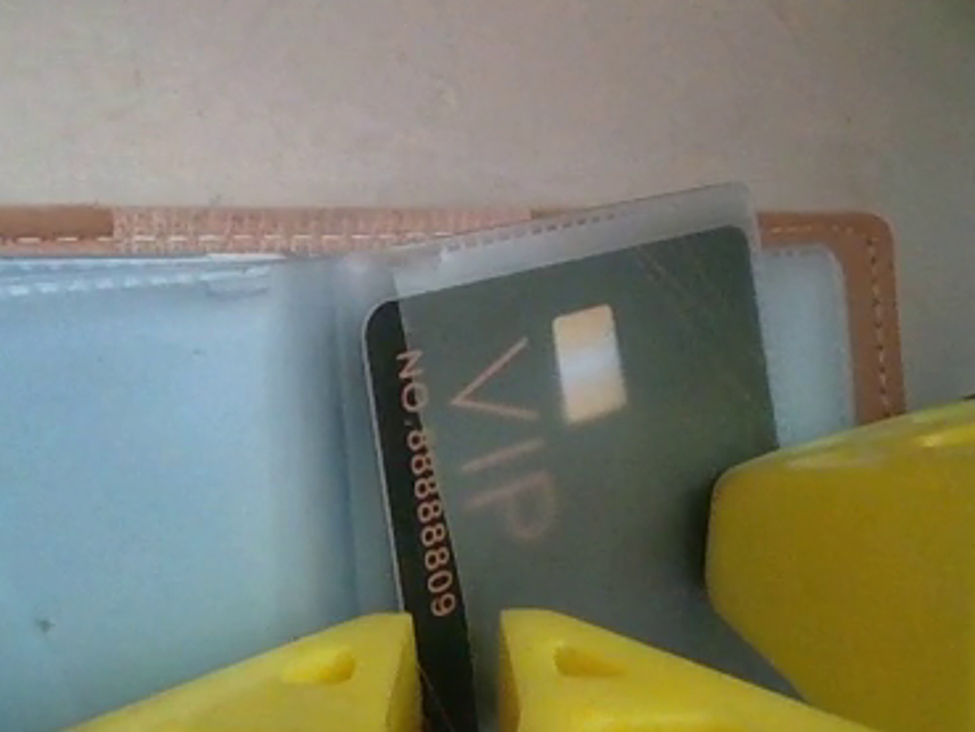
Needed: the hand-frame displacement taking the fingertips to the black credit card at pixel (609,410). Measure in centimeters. right 1.6, then up 1.2, then forward 2.3
